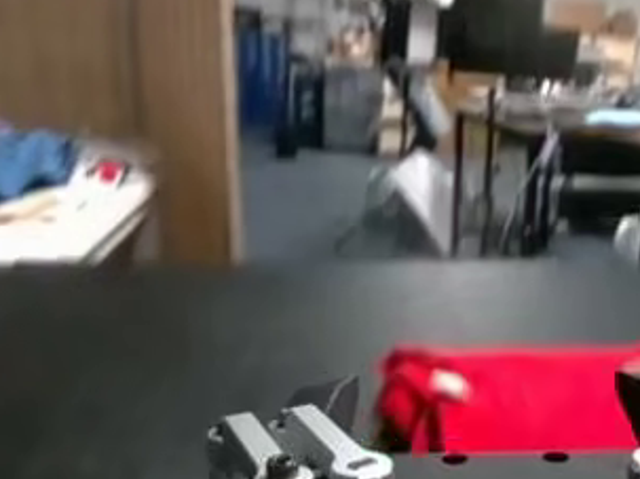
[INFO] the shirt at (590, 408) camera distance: 402 millimeters
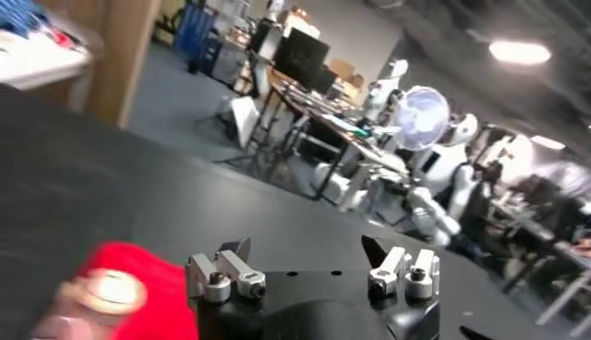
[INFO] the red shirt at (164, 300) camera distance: 265 millimeters
